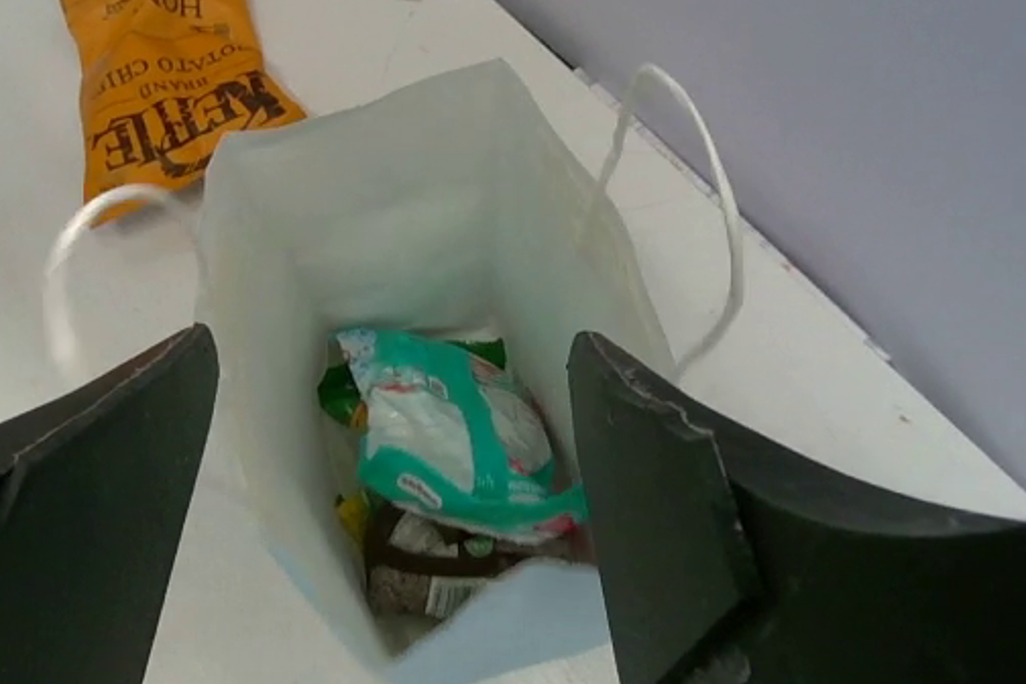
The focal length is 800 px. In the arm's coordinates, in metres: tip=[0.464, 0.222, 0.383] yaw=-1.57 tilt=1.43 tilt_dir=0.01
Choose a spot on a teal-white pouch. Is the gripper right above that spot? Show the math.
Teal-white pouch: pixel (454, 450)
Spot straight below the gripper: (436, 592)
Gap right in the image ≈ 0.010 m
Gap up in the image ≈ 0.058 m
Image right, in the arm's axes = (cos(yaw), sin(yaw)) = (cos(-1.57), sin(-1.57)) = (0.001, -1.000)
Image up, in the arm's axes = (-sin(yaw), cos(yaw)) = (1.000, 0.001)
Move = gap right × image right + gap up × image up = 0.010 × (0.001, -1.000) + 0.058 × (1.000, 0.001) = (0.058, -0.010) m
Goal = tip + move = (0.464, 0.222) + (0.058, -0.010) = (0.522, 0.212) m
Length of the move = √(0.058² + (-0.010)²) = 0.059 m
Lined up (within 0.02 m)? 0.059 ≥ 0.02, so no
